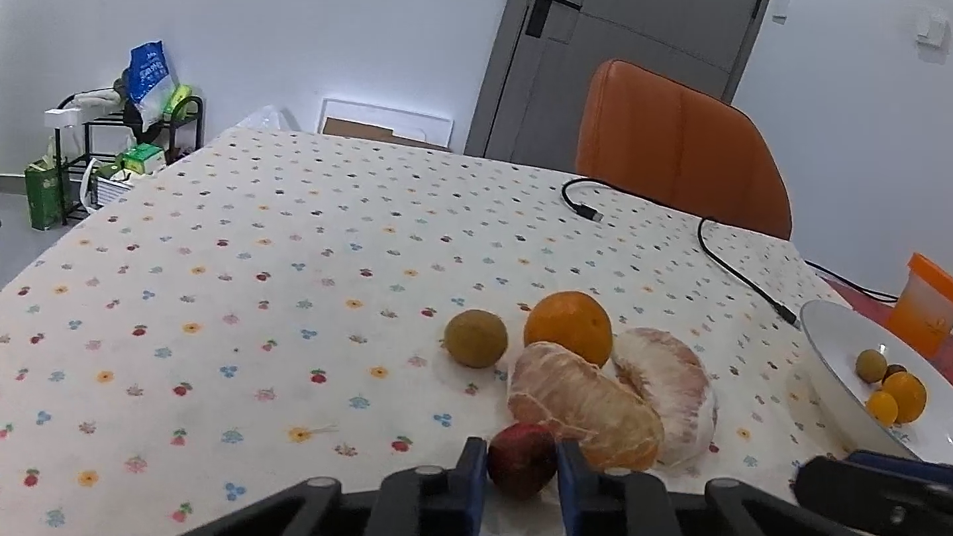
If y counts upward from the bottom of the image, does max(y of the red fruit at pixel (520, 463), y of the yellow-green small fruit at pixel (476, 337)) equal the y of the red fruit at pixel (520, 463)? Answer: no
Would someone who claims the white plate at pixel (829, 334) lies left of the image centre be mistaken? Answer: yes
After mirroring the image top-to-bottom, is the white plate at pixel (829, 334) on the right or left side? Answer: right
